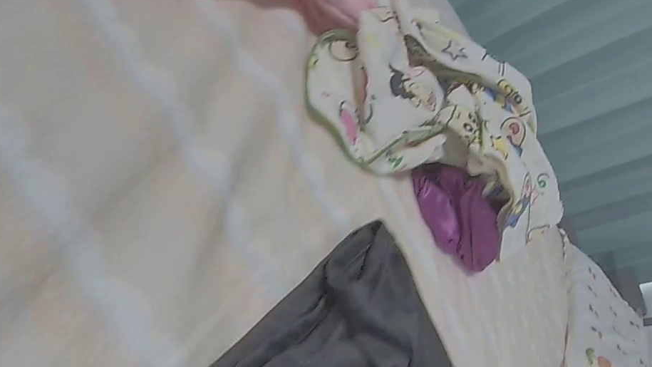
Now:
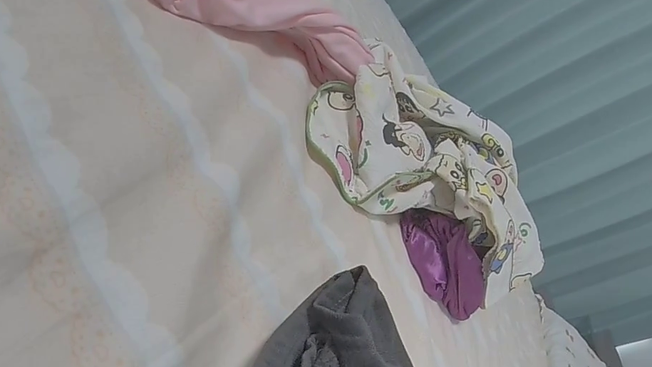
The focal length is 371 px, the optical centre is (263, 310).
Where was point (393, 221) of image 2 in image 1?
[403, 177]
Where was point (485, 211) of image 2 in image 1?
[500, 167]
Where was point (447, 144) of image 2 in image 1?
[460, 91]
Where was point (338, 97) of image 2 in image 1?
[340, 46]
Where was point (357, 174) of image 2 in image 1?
[363, 130]
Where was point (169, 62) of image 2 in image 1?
[149, 40]
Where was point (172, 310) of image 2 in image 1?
[173, 314]
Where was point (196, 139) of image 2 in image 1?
[184, 125]
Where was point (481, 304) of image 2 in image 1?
[496, 257]
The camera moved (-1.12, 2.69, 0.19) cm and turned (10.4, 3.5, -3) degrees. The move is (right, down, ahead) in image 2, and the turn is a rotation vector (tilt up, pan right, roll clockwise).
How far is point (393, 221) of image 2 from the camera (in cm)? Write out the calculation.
In image 1: (403, 177)
Lens distortion: too large to triangulate
Estimated depth: about 33.1 cm
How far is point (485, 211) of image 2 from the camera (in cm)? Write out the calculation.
In image 1: (500, 167)
Lens distortion: too large to triangulate
Estimated depth: about 27.7 cm
